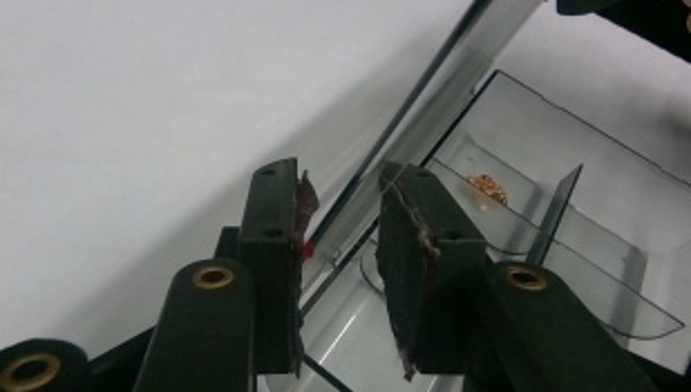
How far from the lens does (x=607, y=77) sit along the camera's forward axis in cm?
37.3

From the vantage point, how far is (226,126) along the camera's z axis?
0.234 m

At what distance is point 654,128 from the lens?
34.6 centimetres

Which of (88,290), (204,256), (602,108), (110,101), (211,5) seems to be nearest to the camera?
(88,290)

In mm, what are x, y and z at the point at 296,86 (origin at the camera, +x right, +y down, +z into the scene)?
(-28, -61, 267)

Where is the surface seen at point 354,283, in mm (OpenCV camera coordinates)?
(3, 35, 200)

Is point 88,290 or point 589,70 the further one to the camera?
point 589,70

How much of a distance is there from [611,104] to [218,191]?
282 millimetres

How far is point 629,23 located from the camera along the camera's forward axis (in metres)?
0.447

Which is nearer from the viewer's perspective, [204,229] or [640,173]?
[204,229]

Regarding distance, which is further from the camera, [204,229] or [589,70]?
[589,70]

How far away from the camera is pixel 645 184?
9.61 inches

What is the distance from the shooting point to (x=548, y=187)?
0.895 ft

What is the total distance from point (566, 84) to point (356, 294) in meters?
0.243

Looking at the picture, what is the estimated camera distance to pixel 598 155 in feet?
0.809

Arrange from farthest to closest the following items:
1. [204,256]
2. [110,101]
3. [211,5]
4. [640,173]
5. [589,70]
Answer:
[589,70]
[211,5]
[640,173]
[110,101]
[204,256]

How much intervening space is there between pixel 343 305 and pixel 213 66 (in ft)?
0.489

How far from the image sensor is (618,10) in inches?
17.92

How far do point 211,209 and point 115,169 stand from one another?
4.6 centimetres

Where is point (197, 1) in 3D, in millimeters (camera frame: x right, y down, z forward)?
(-92, -121, 291)

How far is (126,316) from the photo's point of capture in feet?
0.544

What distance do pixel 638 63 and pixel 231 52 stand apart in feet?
1.055

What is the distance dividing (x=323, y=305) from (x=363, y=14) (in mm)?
221
